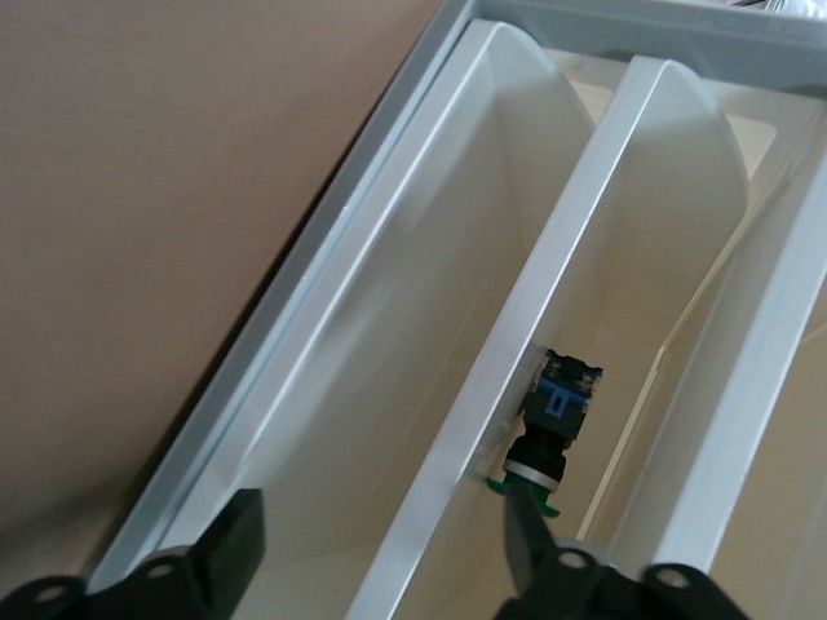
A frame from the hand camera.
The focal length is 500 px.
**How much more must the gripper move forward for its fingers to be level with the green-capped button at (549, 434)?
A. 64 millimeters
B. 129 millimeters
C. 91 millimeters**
C. 91 millimeters

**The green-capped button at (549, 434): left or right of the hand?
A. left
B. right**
B. right

